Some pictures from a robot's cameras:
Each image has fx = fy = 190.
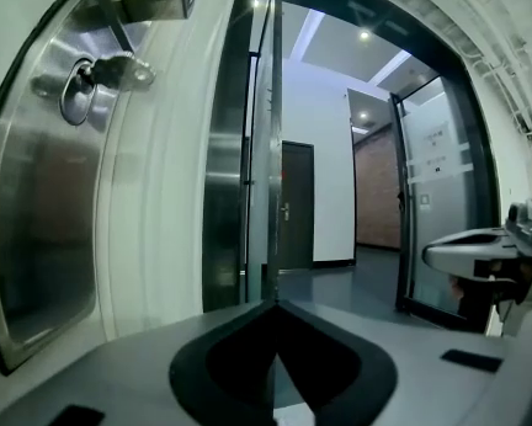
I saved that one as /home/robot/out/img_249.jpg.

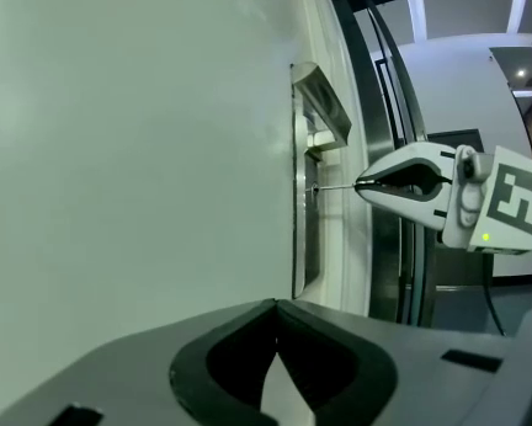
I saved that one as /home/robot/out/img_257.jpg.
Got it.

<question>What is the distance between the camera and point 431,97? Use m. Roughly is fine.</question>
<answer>roughly 2.2 meters</answer>
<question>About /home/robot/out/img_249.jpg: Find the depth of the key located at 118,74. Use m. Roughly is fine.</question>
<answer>roughly 0.1 meters</answer>
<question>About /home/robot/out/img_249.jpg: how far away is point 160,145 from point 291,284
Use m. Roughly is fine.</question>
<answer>roughly 2.7 meters</answer>
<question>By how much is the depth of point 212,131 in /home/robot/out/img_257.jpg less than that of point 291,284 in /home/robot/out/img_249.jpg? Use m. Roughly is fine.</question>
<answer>2.4 meters</answer>
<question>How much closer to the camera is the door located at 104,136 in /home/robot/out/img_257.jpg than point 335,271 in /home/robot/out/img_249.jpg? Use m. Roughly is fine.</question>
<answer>3.0 meters</answer>
